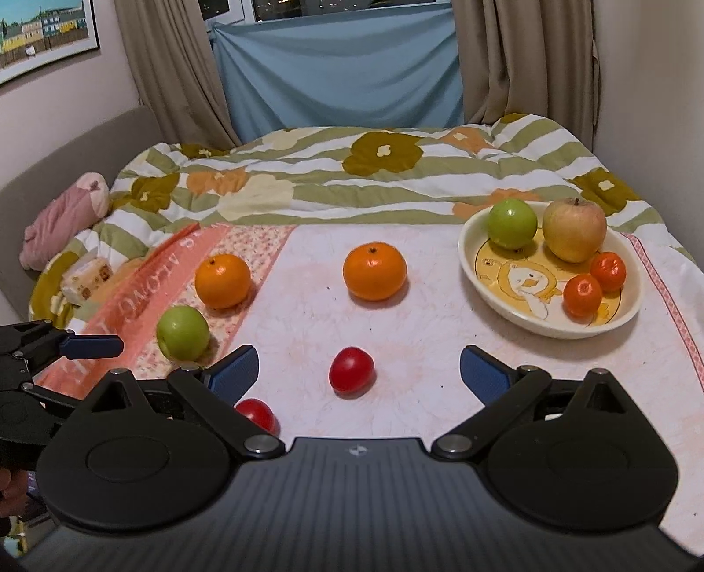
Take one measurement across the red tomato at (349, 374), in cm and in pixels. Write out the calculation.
Actual span ~ 3.8 cm
Edges: (333, 391), (370, 355)
Span in the image = sqrt((370 - 333)**2 + (391 - 355)**2) = 52 px
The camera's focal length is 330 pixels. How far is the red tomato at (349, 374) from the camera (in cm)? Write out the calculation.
Distance = focal length * actual span / span in the image = 330 * 3.8 / 52 = 24.1 cm
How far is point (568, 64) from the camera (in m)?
0.964
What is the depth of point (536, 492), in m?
0.039
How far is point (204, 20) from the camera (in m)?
1.153
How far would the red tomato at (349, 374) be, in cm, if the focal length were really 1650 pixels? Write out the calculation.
Distance = focal length * actual span / span in the image = 1650 * 3.8 / 52 = 120.6 cm
